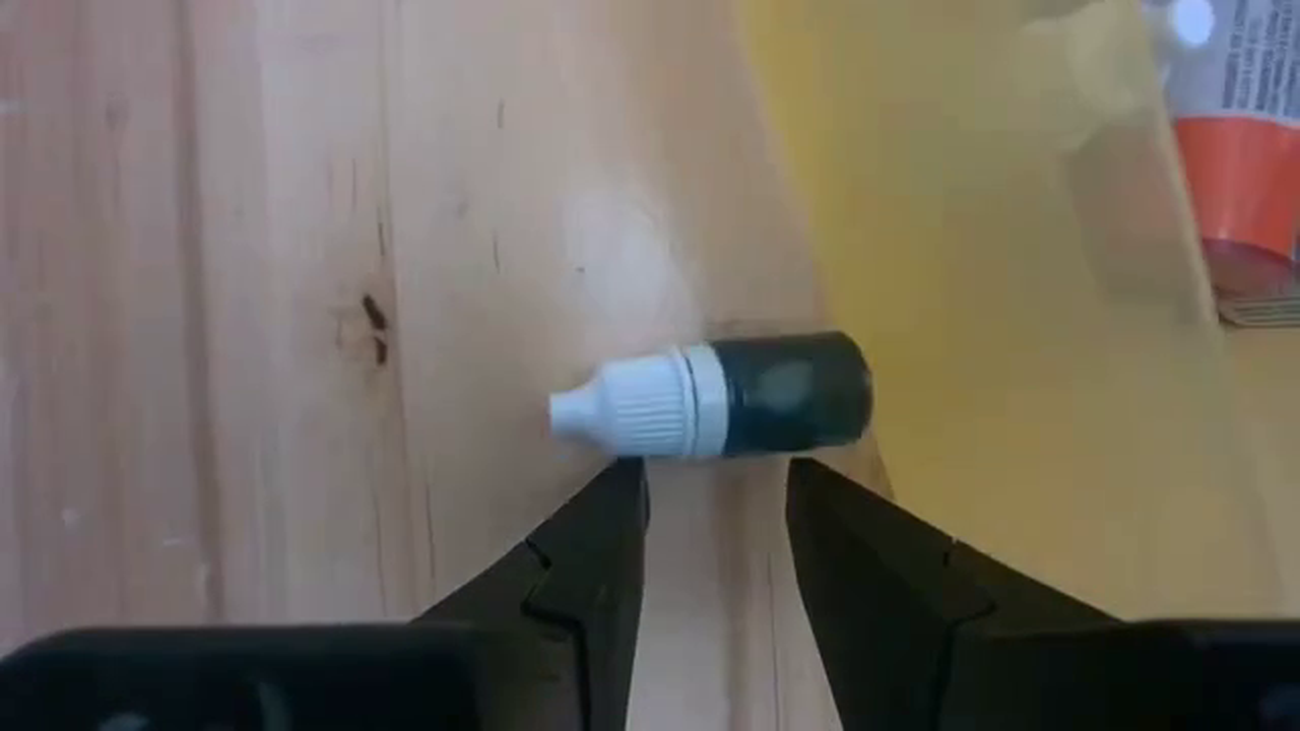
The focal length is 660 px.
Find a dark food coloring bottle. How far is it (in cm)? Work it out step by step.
Pixel: (756, 394)
Opposite edges: (552, 410), (870, 388)
Size in the image = √((870 - 552)² + (410 - 388)²) = 319 px
Real size ≈ 4.9 cm
Distance from the camera = focal length · real size / size in the image = 660 · 4.9 / 319 = 10.1 cm
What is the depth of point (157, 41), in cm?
9.2
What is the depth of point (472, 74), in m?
0.102
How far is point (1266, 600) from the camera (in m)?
0.132
